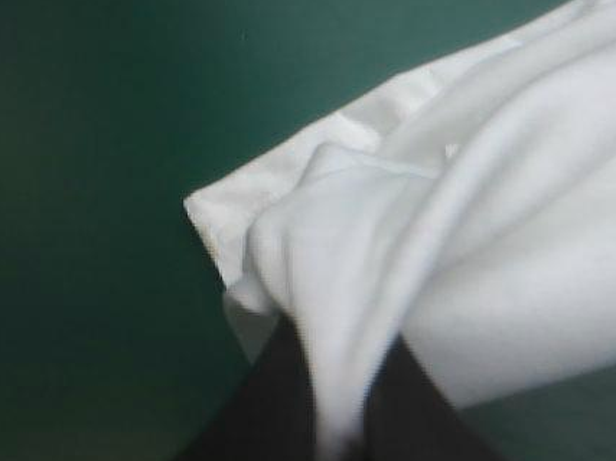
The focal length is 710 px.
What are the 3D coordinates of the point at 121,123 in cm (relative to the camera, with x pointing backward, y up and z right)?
(-30.1, 4.6, -7.8)

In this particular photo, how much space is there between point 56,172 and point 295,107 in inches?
4.03

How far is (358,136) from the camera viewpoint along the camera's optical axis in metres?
0.280

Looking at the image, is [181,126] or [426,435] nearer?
[426,435]

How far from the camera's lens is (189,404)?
10.88 inches

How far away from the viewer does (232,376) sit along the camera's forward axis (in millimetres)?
276

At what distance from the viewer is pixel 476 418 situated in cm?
26.1

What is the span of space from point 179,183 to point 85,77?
2.57 inches

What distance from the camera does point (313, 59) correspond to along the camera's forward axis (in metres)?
0.297

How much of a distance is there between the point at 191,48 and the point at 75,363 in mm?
136

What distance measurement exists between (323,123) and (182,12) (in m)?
0.084

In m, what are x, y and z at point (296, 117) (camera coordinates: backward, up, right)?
(-0.293, 0.047, -0.005)

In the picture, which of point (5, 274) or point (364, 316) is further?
point (5, 274)

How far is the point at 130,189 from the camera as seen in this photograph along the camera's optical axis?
0.969 ft

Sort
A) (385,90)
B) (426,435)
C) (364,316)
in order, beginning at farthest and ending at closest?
(385,90) → (364,316) → (426,435)

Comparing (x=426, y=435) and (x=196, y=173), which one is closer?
(x=426, y=435)

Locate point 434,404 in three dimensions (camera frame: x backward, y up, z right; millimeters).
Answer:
(-86, -20, 15)

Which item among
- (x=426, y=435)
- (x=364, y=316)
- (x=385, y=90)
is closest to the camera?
(x=426, y=435)

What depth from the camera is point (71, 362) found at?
285mm

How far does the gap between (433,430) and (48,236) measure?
0.807 feet

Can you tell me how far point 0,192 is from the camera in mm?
302

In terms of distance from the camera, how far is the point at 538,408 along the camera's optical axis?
0.849 ft

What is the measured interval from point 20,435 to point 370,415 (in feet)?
0.766
